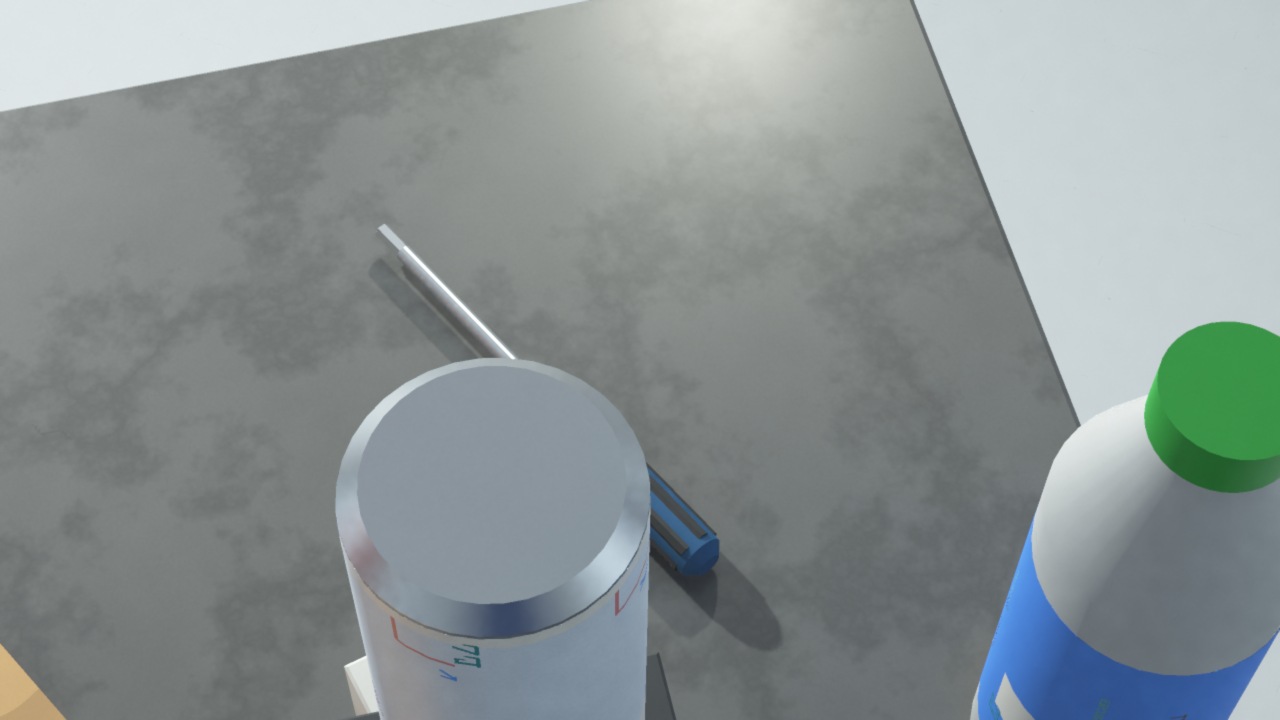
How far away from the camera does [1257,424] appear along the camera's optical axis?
1.439ft

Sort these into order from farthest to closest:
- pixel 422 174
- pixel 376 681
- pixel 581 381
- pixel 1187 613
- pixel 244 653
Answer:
pixel 422 174 → pixel 244 653 → pixel 1187 613 → pixel 376 681 → pixel 581 381

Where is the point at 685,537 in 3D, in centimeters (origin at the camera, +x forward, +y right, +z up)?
(60.1, 1.2, -4.5)

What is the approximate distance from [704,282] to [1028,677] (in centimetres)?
17.4

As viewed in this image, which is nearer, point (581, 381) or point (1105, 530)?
point (581, 381)

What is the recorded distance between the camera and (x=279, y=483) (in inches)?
24.53

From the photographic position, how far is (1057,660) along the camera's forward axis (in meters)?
0.506

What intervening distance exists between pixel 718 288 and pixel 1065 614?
7.56 inches

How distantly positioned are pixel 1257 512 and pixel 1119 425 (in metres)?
0.033

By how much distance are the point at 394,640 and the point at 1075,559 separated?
15.0 centimetres

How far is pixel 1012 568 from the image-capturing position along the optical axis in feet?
2.008

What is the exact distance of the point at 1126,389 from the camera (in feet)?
5.336

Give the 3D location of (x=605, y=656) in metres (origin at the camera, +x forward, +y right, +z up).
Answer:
(0.412, -0.006, -0.052)

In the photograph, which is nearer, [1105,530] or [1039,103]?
[1105,530]

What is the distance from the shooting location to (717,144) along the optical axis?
2.232ft

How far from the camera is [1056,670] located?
50.9 centimetres

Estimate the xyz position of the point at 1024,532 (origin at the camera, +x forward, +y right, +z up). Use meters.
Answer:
(0.617, 0.100, -0.045)

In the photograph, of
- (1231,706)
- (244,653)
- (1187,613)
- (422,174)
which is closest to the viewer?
(1187,613)

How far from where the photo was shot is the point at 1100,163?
5.655ft

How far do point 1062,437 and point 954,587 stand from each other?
0.179ft

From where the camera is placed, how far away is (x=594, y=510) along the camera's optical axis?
39.3 cm

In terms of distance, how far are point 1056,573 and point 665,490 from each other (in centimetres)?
14.7
